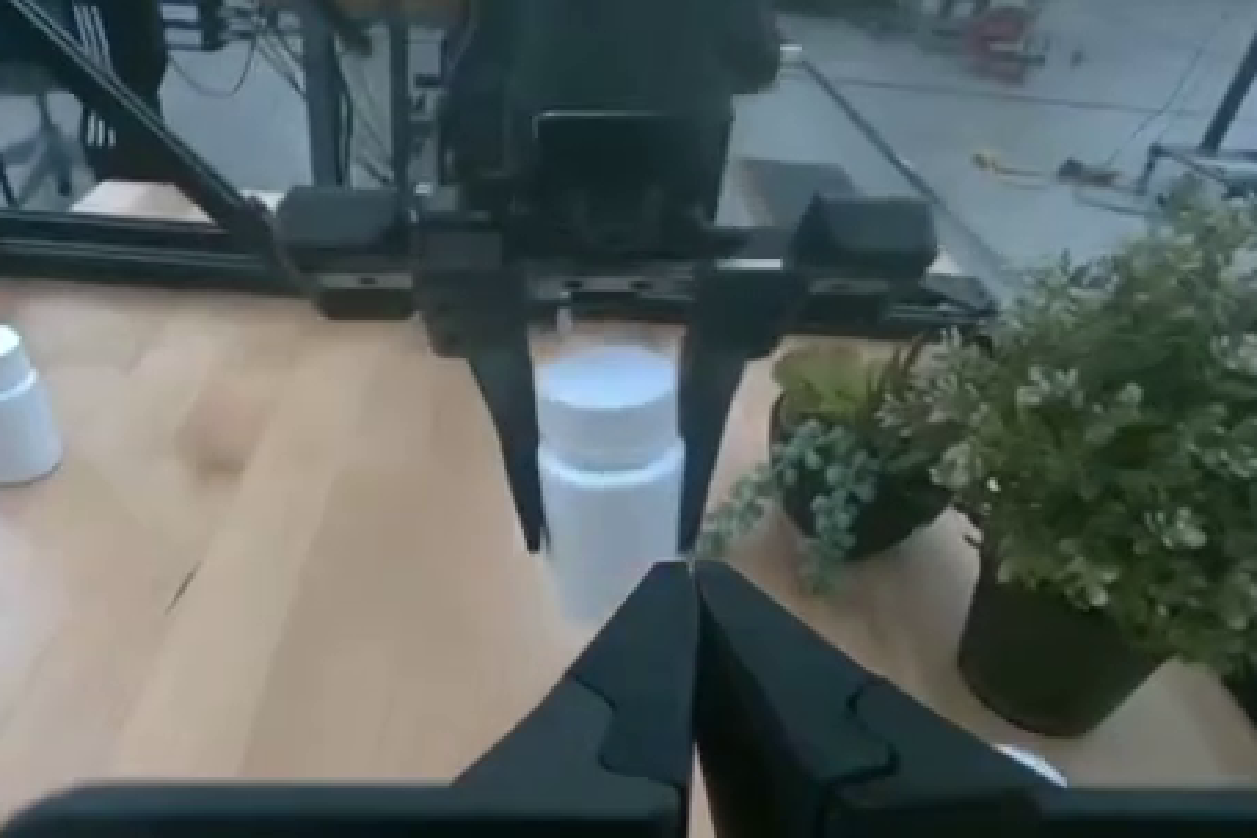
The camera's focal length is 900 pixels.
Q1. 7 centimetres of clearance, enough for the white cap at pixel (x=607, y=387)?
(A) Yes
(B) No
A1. A

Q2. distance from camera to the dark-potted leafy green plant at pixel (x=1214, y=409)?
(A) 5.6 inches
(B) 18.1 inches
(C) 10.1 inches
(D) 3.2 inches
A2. C

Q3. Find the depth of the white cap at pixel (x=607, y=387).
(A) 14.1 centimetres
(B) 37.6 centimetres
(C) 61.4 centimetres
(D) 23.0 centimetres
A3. D

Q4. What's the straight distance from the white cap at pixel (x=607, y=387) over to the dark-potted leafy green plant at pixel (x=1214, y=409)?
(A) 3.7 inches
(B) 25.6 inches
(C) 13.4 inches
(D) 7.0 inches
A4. D

